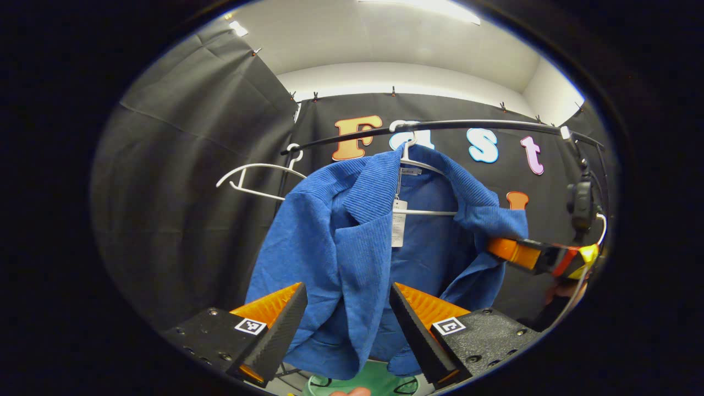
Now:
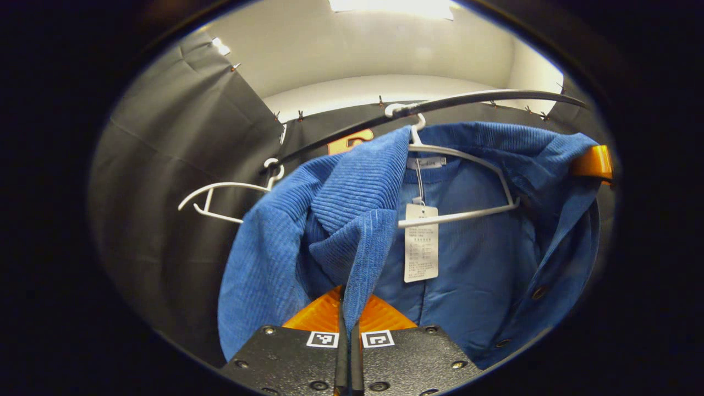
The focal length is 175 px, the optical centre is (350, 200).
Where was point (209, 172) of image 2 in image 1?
[230, 148]
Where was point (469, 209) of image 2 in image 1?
[430, 209]
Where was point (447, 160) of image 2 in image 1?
[422, 172]
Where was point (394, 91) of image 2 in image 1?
[409, 82]
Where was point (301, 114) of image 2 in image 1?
[316, 95]
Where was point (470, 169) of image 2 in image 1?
[436, 180]
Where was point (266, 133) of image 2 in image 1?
[282, 111]
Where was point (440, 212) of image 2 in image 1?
[408, 205]
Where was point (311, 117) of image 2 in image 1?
[325, 99]
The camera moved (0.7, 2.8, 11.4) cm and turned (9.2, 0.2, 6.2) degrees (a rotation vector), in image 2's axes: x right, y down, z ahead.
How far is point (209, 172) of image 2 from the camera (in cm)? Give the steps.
In image 1: (230, 148)
Lens distortion: too large to triangulate
Depth ≈ 51.3 cm
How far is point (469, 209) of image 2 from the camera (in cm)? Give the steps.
In image 1: (430, 209)
Lens distortion: too large to triangulate
Depth ≈ 16.6 cm
